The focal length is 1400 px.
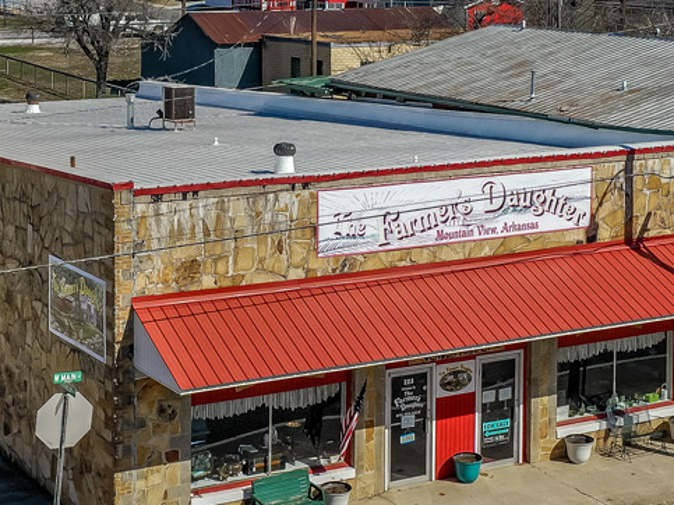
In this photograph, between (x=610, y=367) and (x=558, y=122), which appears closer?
(x=610, y=367)

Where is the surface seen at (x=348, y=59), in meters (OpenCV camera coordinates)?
(0.42, -7.11, 51.16)

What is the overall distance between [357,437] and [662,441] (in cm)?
576

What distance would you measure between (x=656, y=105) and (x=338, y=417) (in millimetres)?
10438

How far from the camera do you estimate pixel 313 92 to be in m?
39.1

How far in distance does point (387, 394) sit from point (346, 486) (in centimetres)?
153

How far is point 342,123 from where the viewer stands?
30.6 metres

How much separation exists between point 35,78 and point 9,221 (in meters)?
41.0

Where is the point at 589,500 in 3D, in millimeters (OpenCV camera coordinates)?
(3716, 3635, 20531)

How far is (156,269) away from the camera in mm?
18662

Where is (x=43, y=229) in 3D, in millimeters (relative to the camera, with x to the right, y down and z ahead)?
(-4222, -340, 20360)

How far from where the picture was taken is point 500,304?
20.4 metres

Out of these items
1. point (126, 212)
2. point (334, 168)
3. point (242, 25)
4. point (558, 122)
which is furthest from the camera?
point (242, 25)

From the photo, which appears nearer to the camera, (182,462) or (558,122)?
(182,462)

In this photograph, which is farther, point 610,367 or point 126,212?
point 610,367

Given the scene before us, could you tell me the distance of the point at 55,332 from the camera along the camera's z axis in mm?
20104

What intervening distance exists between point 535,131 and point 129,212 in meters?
11.1

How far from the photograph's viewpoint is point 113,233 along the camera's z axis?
717 inches

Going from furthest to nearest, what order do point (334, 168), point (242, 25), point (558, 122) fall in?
point (242, 25)
point (558, 122)
point (334, 168)

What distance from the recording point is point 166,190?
18.5 metres

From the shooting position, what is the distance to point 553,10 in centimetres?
6634

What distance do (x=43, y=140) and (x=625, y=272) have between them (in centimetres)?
1111

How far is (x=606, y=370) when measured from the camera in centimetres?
2264
